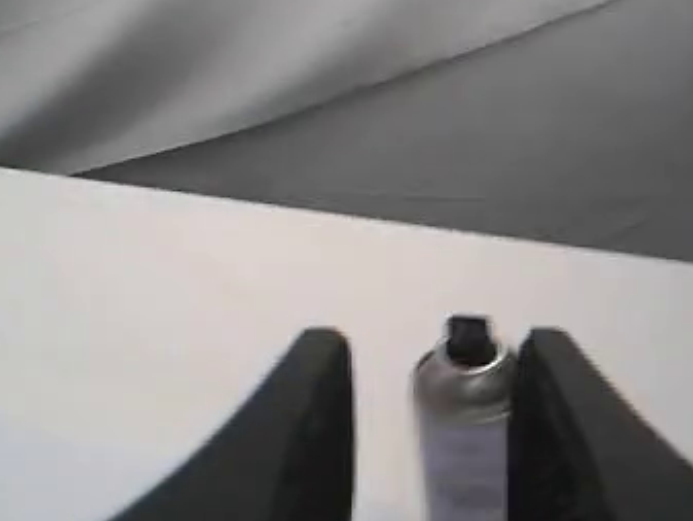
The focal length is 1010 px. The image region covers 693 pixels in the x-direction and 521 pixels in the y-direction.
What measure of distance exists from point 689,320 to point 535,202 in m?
0.409

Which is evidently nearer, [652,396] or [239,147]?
[652,396]

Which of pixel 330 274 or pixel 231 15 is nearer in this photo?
pixel 330 274

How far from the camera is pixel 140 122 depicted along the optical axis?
1.207m

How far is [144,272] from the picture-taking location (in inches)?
31.86

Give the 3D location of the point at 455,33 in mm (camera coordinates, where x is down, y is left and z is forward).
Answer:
(-228, -110, 1004)

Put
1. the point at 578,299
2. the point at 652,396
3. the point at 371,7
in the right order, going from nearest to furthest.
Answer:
the point at 652,396 < the point at 578,299 < the point at 371,7

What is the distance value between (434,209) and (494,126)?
0.429 feet

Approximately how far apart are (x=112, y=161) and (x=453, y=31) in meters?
0.478

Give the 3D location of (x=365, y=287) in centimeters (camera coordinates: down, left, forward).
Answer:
(2.0, -1.4, 76.6)

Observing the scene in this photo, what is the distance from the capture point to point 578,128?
3.360ft

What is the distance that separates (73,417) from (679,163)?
2.107 feet

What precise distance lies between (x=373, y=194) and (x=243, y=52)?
21.6 cm

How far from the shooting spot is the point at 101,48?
113.2 cm

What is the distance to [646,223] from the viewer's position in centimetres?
106.1

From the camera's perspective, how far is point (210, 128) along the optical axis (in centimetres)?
117.2

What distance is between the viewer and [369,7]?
39.68 inches

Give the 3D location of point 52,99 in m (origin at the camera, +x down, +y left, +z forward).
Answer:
(-0.187, 0.340, 1.195)

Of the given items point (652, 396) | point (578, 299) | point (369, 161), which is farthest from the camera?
point (369, 161)

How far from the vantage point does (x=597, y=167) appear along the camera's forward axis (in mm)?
1043

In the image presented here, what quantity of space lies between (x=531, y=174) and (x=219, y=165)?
1.234ft

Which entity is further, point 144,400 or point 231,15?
point 231,15

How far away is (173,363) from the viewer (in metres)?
0.713
